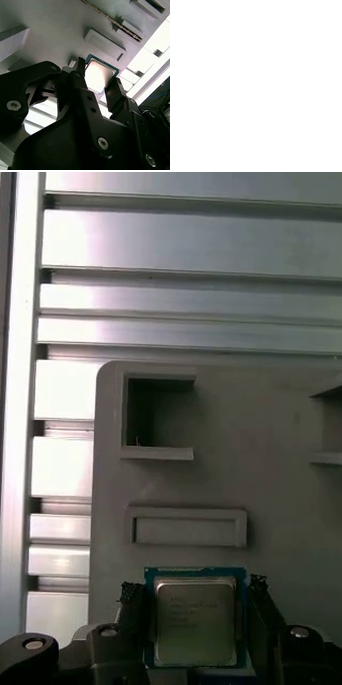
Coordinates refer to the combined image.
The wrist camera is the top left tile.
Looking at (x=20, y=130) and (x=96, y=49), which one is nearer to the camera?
(x=20, y=130)

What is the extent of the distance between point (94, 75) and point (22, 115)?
9.4 centimetres

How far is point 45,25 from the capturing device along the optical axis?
0.590ft

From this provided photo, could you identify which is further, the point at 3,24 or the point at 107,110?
the point at 107,110

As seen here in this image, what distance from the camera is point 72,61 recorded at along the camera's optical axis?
19.2 cm

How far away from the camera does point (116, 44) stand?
0.600 ft

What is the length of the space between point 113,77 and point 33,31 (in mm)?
122

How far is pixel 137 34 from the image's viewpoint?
15.9cm

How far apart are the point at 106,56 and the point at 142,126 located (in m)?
0.12

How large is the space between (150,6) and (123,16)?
0.03 metres

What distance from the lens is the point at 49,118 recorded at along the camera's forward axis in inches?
10.90

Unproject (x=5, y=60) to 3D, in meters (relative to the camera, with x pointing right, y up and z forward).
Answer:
(-0.117, 0.037, 0.207)

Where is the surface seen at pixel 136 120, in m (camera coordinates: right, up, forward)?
(0.034, -0.023, 0.091)

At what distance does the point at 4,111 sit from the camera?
6.3cm

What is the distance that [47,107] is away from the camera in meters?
0.26

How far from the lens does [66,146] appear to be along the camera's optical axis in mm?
62

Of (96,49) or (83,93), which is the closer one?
(83,93)
